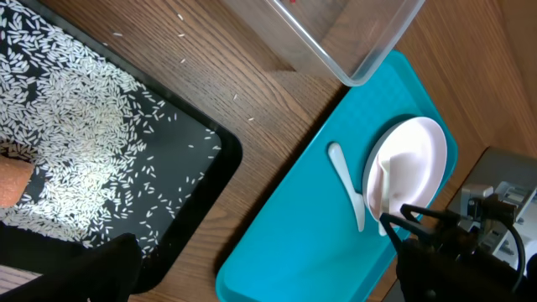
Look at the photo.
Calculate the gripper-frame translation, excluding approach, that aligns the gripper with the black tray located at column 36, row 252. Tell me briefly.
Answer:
Shift 20.2 cm left and 11.1 cm down.
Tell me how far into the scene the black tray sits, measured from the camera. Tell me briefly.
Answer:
23.5 cm, roughly.
